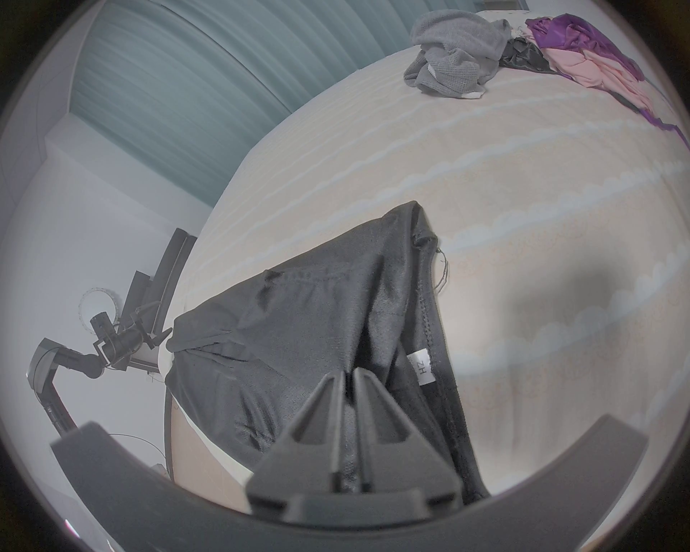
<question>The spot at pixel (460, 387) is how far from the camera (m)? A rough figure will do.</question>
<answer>0.08 meters</answer>
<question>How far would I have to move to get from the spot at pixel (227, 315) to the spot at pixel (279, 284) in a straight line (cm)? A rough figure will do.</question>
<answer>13 centimeters</answer>
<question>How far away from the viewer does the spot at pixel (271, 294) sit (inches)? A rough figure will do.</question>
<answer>8 inches</answer>
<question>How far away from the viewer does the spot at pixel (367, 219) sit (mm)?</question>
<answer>170 millimeters</answer>
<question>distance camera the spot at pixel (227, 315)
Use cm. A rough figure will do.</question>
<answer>26 centimeters</answer>
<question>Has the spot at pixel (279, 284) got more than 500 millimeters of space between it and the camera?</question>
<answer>no</answer>
